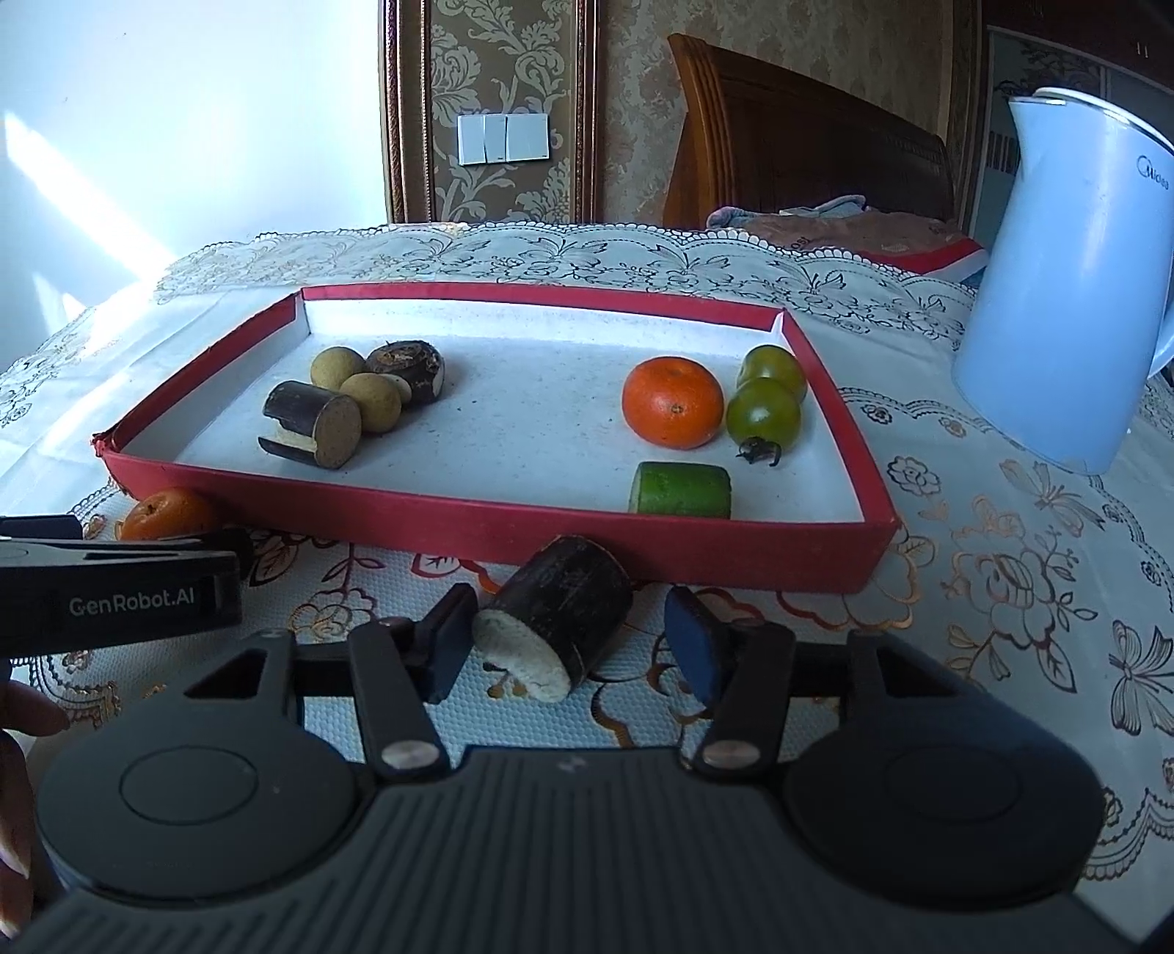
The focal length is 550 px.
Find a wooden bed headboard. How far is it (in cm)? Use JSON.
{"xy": [808, 147], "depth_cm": 118.5}
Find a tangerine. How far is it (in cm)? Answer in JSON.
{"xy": [672, 402], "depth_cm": 22.3}
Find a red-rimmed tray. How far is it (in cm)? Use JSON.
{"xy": [514, 523], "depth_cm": 16.4}
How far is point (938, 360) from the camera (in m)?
0.345
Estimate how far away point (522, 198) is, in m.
0.920
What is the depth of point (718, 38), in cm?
99.1
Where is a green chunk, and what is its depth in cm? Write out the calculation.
Location: (683, 490)
Edges: (632, 487), (731, 491)
Span in the image = √((731 - 632)² + (491 - 487)²) = 99 px
Actual span ≈ 3.1 cm
Distance from the camera = focal length · actual span / span in the image = 550 · 3.1 / 99 = 17.2 cm
